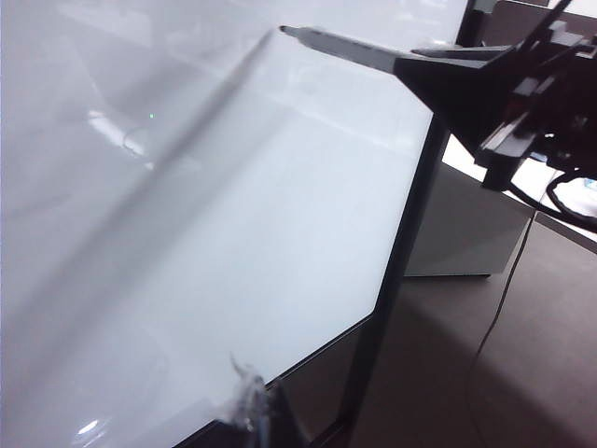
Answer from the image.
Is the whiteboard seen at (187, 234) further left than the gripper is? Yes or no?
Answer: yes
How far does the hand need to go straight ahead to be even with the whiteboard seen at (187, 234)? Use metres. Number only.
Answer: 0.250
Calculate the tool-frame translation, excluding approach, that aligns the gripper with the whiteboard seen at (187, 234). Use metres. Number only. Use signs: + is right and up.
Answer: (-0.096, -0.105)
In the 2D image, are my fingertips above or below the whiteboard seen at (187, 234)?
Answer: below
